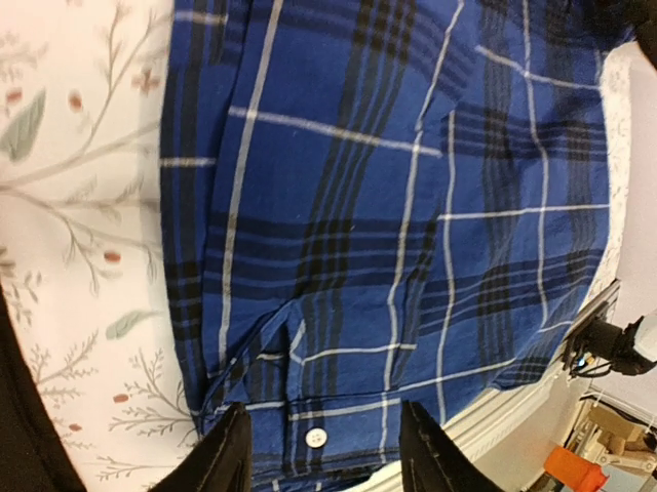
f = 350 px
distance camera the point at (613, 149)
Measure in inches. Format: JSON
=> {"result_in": 16.4}
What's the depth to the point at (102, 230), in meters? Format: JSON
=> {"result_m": 0.134}
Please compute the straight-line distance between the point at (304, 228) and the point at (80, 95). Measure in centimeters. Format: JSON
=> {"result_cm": 12.2}
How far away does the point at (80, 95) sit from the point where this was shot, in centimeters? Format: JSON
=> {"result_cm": 11.6}
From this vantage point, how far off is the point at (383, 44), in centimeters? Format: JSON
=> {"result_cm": 16.4}
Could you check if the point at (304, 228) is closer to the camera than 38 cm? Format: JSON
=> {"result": true}
